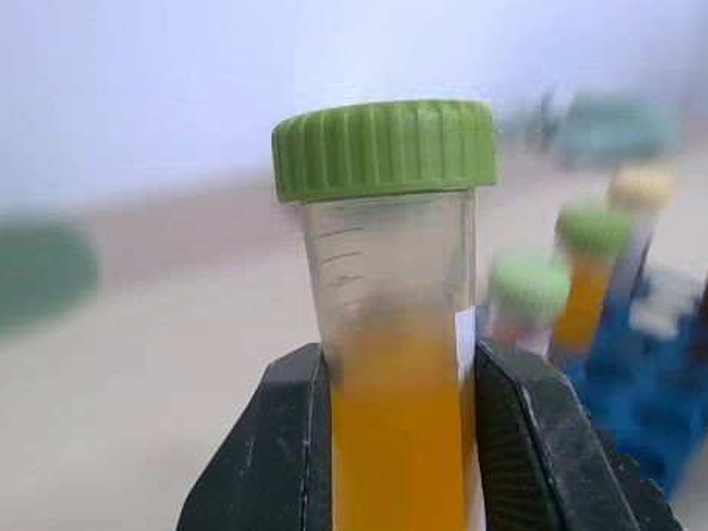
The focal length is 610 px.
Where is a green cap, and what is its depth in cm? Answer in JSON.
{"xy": [369, 150], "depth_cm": 7.7}
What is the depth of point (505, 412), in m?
0.078
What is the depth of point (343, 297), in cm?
8.7
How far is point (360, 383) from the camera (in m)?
0.089
